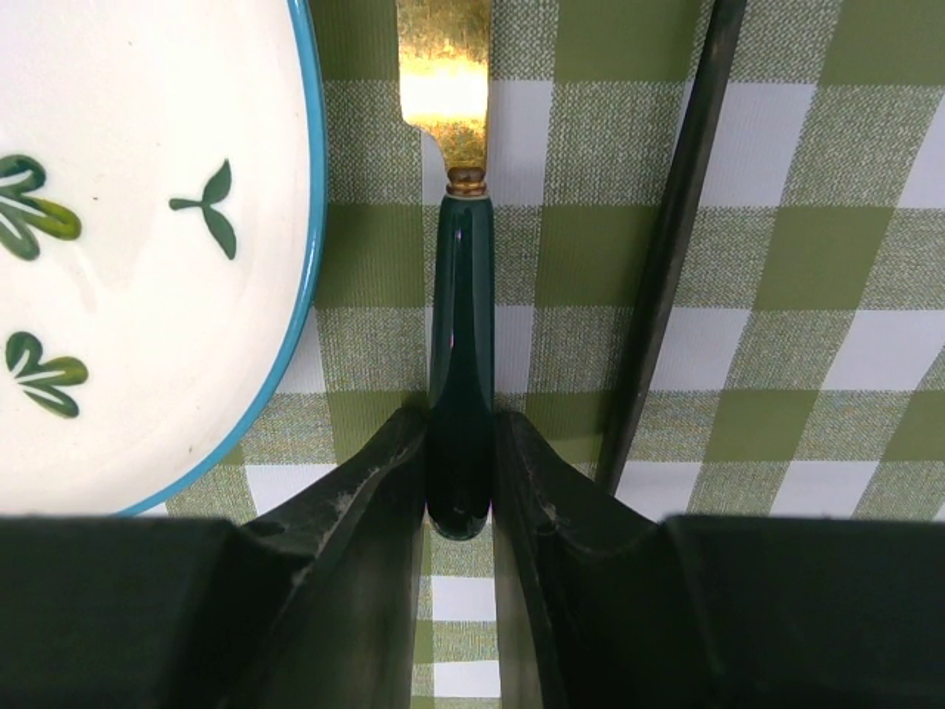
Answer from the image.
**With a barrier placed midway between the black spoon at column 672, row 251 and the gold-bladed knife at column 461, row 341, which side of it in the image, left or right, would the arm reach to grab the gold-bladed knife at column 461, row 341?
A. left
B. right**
A

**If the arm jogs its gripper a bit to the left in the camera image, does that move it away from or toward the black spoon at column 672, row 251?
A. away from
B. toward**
A

